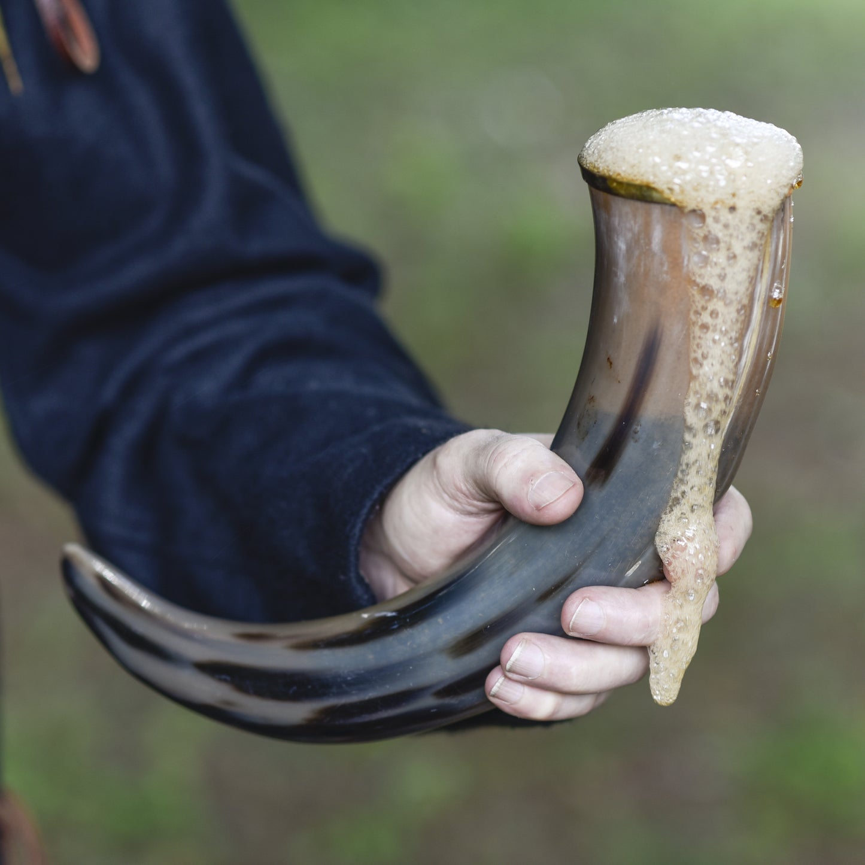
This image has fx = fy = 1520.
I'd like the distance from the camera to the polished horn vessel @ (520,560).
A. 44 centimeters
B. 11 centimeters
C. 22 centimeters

A. 44 centimeters

